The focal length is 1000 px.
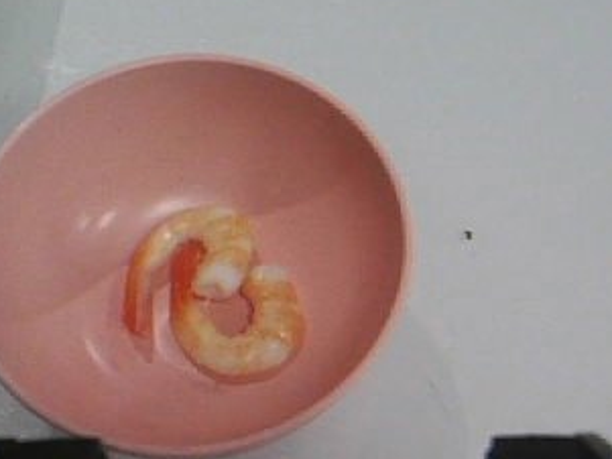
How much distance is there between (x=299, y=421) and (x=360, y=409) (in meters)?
0.064

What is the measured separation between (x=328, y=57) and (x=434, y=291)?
0.362 feet

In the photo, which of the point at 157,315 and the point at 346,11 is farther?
the point at 346,11

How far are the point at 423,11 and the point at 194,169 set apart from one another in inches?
5.15

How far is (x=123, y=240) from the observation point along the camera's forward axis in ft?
1.142

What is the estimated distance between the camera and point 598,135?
15.35 inches

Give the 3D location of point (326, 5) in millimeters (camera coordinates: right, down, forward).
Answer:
(8, -93, 419)

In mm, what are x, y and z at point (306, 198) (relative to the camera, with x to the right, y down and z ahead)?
(0, -11, 343)

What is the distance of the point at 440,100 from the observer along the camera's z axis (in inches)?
15.59

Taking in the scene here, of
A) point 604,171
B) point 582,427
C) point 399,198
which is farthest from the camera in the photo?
point 604,171

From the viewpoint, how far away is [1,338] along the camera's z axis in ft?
0.951

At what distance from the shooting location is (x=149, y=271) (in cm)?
34.3

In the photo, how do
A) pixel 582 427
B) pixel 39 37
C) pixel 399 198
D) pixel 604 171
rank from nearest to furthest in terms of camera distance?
pixel 399 198
pixel 582 427
pixel 604 171
pixel 39 37

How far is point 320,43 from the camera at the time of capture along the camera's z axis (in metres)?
0.408

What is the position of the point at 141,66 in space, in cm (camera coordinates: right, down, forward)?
(-5.4, -5.3, 32.6)

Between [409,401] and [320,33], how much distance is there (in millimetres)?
160

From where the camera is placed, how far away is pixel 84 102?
0.325m

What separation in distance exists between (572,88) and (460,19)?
54 mm

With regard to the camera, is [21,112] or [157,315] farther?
[21,112]

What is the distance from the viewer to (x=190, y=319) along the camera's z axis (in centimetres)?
33.5

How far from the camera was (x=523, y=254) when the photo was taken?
0.363m

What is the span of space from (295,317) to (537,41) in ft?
0.535

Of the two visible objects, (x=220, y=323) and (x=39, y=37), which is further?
(x=39, y=37)
